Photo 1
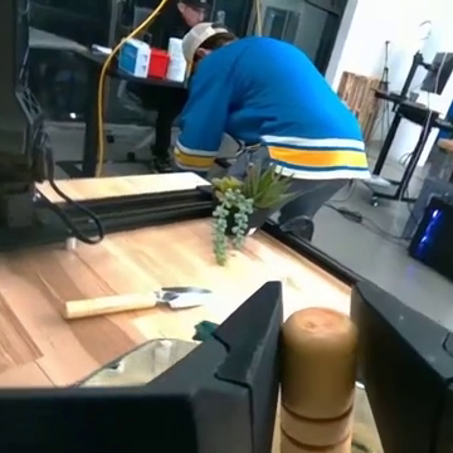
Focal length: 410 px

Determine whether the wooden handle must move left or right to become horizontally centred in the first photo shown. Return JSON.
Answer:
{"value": "right"}
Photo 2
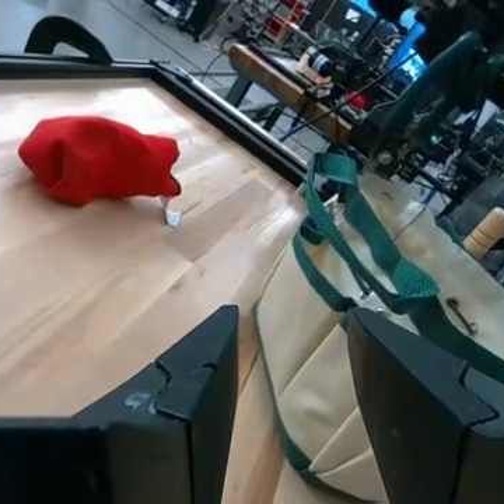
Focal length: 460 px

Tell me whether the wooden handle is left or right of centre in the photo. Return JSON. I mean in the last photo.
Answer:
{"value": "right"}
